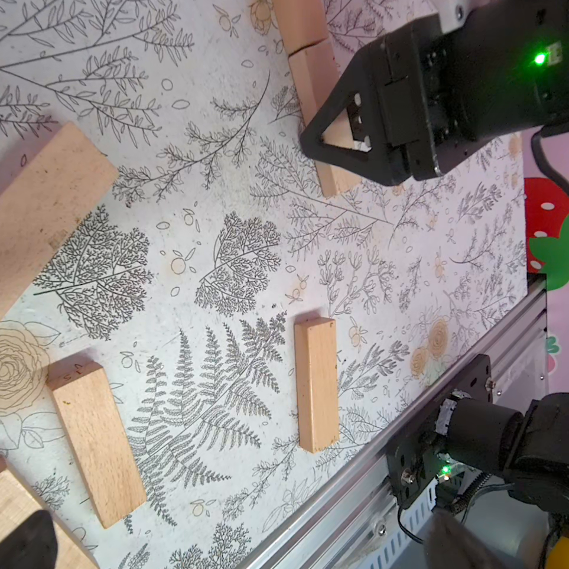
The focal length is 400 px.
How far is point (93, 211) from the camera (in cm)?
19.5
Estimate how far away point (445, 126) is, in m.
0.191
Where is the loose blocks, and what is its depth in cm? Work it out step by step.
Pixel: (98, 443)
Edge pixels: (67, 357), (128, 515)
Size in the image = sqrt((128 - 67)^2 + (515 - 357)^2) = 169 px
Real size: about 8.2 cm
Distance from the camera = focal length * real size / size in the image = 400 * 8.2 / 169 = 19.4 cm
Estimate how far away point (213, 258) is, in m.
0.238
